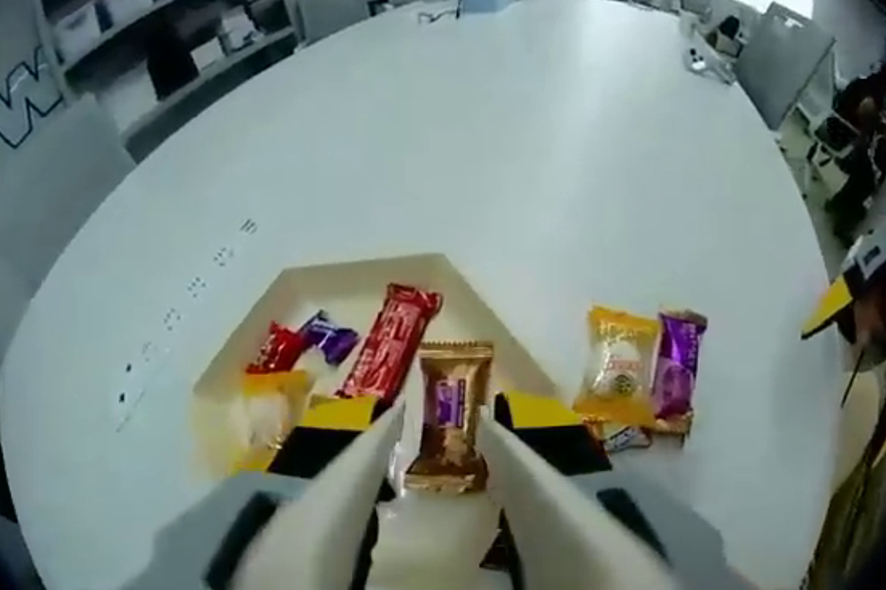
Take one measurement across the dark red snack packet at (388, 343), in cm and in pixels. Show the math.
True size ≈ 2.9 cm
Opposite edges: (369, 334), (414, 356)
Size in pixels = √((414 − 369)² + (356 − 334)²) = 50 px
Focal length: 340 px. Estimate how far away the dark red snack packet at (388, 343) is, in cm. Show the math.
Depth = focal length × true size ÷ size in pixels = 340 × 2.9 ÷ 50 = 19.7 cm
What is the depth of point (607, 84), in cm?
42.4
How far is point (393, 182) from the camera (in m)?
0.318
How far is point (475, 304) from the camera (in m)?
0.189
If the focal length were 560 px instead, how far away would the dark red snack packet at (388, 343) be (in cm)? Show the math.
Depth = focal length × true size ÷ size in pixels = 560 × 2.9 ÷ 50 = 32.5 cm
